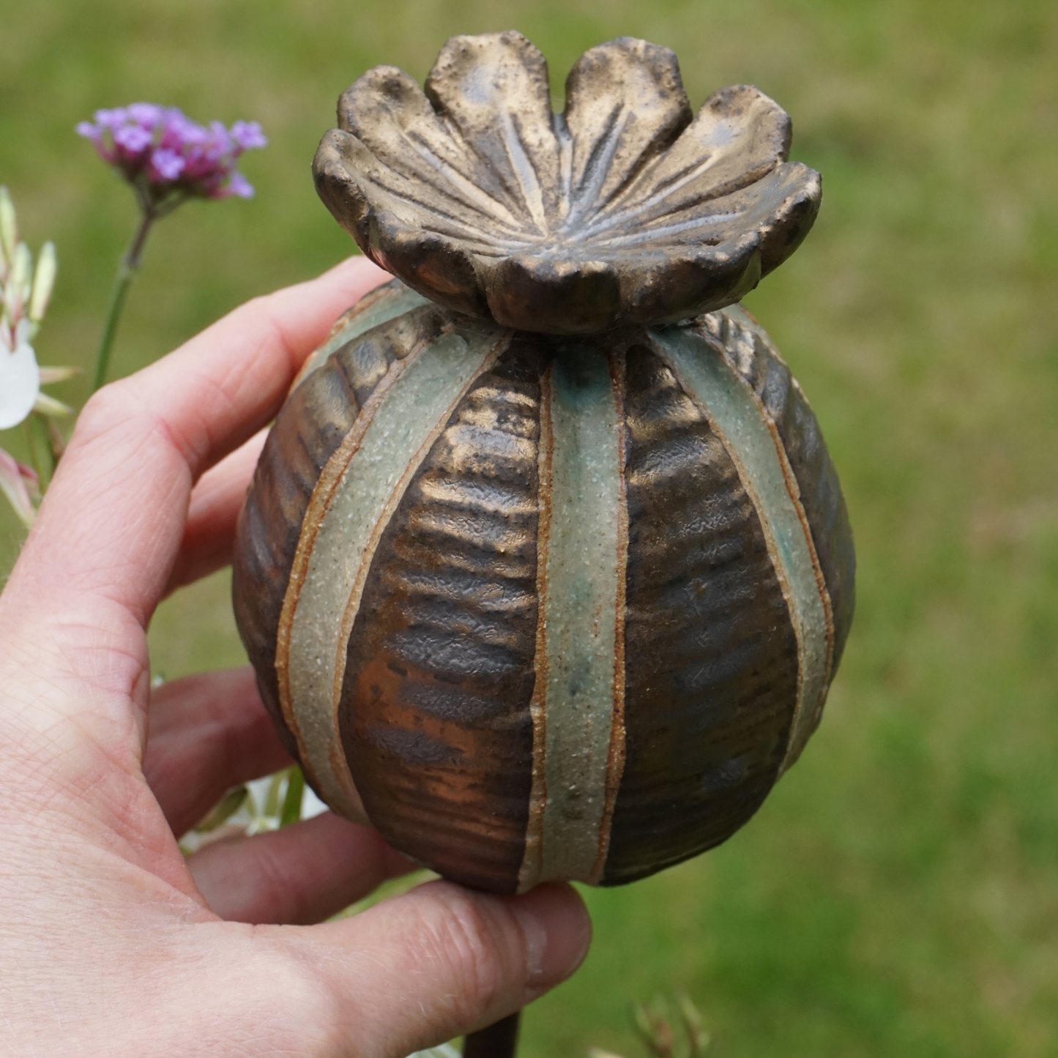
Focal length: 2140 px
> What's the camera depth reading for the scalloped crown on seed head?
about 402 millimetres
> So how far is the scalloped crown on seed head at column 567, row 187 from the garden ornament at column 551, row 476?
about 61 millimetres
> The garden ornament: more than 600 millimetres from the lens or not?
no
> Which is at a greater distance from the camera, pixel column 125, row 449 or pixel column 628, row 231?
pixel column 125, row 449
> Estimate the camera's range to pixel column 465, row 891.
about 424 millimetres
